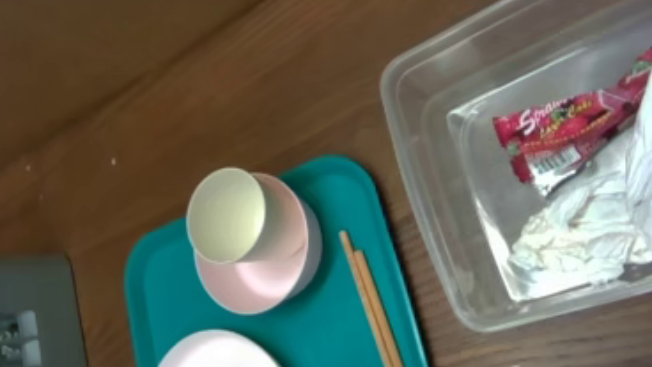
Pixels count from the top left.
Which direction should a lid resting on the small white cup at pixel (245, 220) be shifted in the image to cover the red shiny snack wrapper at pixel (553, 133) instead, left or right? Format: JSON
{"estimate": "right"}
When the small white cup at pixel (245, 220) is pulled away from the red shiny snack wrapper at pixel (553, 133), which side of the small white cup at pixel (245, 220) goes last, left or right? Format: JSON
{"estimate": "right"}
